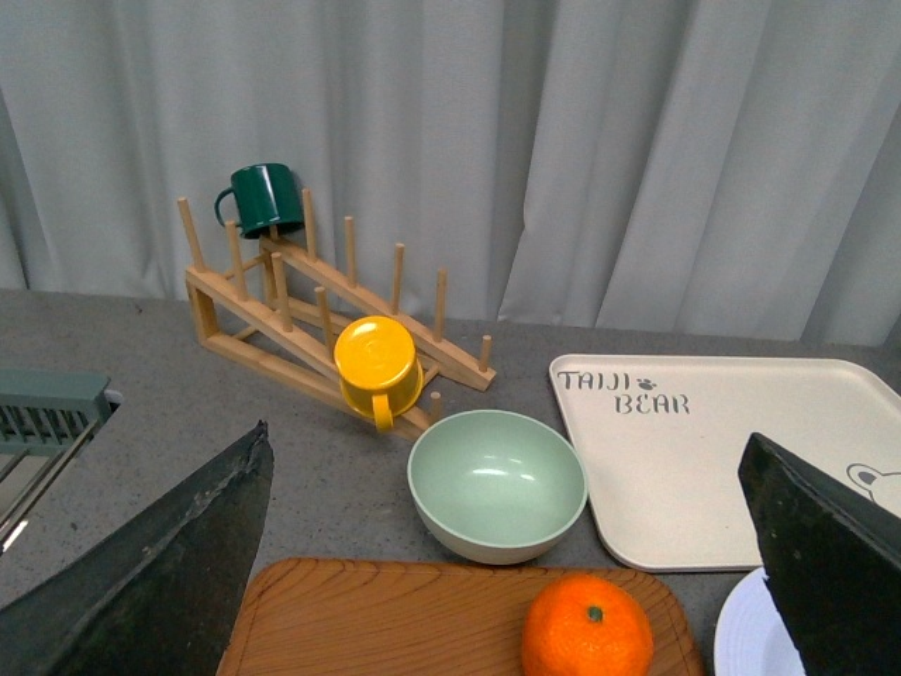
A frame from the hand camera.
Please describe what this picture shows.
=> The picture shows a gray tabletop in front of a gray curtain, holding a wooden rack with two mugs, a pale green bowl, a cream tray with printed lettering, and an orange fruit on a brown wooden surface, with dark gripper fingers at the sides.
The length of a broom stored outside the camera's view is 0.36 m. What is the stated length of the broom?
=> The stated length of the broom is 0.36 m.
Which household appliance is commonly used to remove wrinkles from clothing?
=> A clothes iron.
Distance and direction, both horizontal and vertical, from the gripper's aim to the orange at (587,628)? I need it in cm.
=> Right by 6.5 centimeters; down by 21.7 centimeters.
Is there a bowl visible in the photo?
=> Yes, a pale green bowl is visible in the photo.
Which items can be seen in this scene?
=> The scene contains a wooden rack, a dark green mug, a yellow mug, a pale green bowl, a cream tray, an orange fruit, a brown wooden board or tray, a partly visible white round dish, a partly visible gray-green rack-like item, and a gray curtain.
